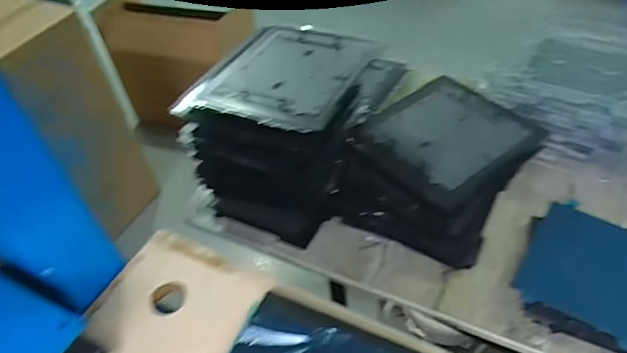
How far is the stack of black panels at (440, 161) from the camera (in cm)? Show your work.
Edge pixels: (471, 89), (390, 239)
Physical size ≈ 29.8 cm
Size in pixels = sqrt((471 - 390)^2 + (239 - 89)^2) = 170 px
Focal length ≈ 480 px
Distance from the camera = focal length * physical size / size in pixels = 480 * 29.8 / 170 = 84.1 cm
